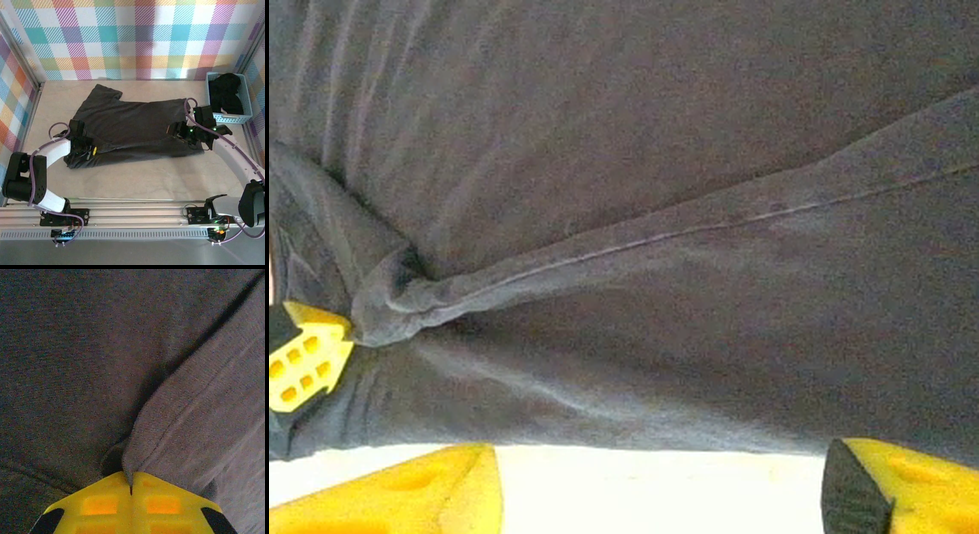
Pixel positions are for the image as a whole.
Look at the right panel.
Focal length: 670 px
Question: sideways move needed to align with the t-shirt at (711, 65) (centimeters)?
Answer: From here, 2.1 cm to the right.

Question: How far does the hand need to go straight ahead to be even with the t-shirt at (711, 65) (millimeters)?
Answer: About 190 mm along the axis.

